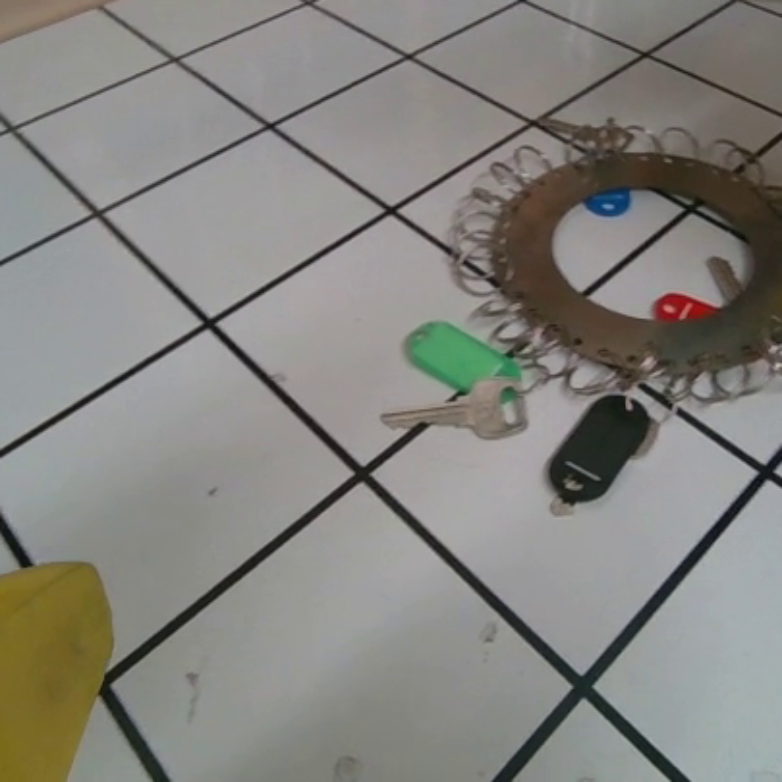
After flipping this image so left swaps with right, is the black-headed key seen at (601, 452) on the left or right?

left

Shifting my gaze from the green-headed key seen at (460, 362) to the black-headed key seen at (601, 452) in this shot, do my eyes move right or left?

right

